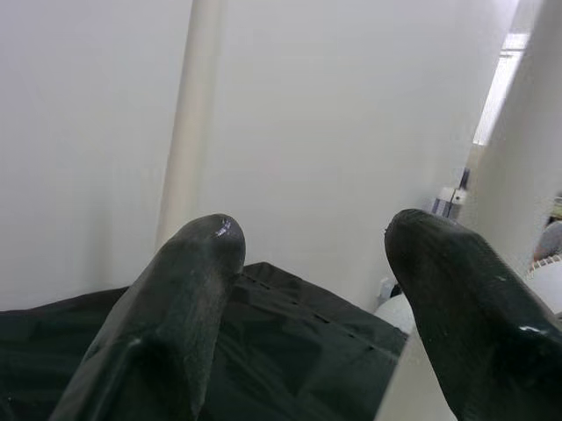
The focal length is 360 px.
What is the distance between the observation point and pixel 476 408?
63 mm

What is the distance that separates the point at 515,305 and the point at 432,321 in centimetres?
2.0

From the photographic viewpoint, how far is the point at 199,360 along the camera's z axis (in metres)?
0.065

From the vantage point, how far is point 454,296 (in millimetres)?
66

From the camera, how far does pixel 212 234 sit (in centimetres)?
8.3

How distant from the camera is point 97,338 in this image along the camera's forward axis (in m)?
0.058

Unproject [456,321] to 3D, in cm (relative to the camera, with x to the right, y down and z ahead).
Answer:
(3.3, 2.1, 6.5)

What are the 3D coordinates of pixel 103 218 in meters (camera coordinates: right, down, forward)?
(-0.259, 0.012, 0.507)

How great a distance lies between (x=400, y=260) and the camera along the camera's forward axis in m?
0.091

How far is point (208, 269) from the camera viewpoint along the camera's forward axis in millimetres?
71

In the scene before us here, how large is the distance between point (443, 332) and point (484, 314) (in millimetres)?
13

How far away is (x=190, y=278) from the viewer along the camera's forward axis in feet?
0.212

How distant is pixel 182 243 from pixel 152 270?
11mm

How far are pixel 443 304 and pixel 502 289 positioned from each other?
0.013 metres

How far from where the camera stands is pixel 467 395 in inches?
2.51

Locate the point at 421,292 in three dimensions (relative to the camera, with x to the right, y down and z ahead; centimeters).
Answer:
(3.1, 1.8, 7.9)
